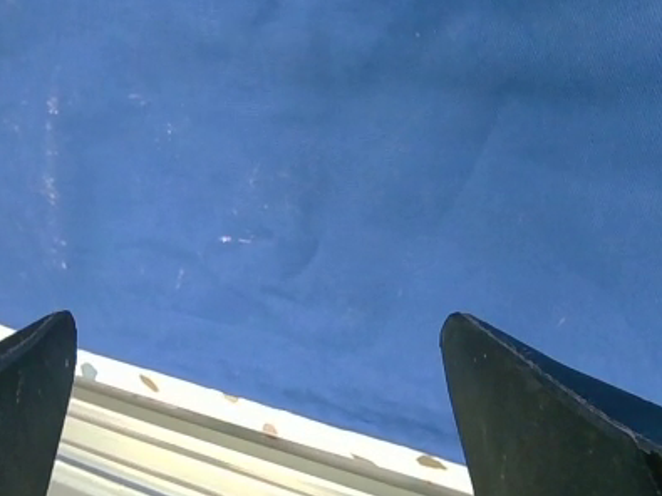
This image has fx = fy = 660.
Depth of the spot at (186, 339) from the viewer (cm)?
The photo places the spot at (186, 339) at a depth of 29.5 centimeters.
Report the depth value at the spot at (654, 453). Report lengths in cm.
From the viewpoint of this photo, the spot at (654, 453) is 7.3 centimeters away.
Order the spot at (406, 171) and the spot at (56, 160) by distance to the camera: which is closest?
Measured from the camera, the closer of the spot at (406, 171) and the spot at (56, 160) is the spot at (406, 171).
